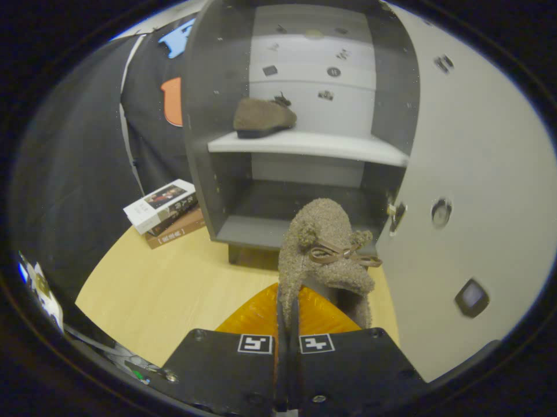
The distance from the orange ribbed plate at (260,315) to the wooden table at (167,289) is 43.2 cm.
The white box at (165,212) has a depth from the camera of 52.6 cm.
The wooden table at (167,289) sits 38.6 cm from the camera.
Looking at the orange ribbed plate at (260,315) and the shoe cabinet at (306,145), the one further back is the shoe cabinet.
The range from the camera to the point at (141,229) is 46.7 cm.
